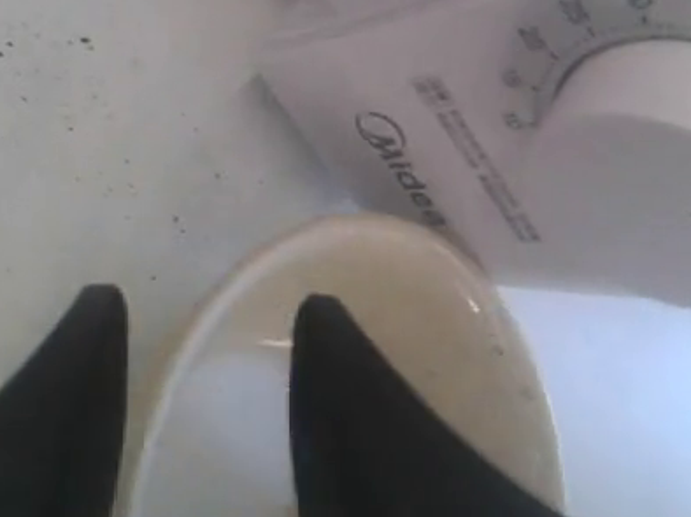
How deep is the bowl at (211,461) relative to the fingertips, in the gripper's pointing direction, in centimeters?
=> Close to 6.2cm.
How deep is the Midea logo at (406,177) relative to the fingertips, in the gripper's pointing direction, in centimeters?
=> Close to 7.7cm.
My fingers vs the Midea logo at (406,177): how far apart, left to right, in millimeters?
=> It's 42mm to the right.
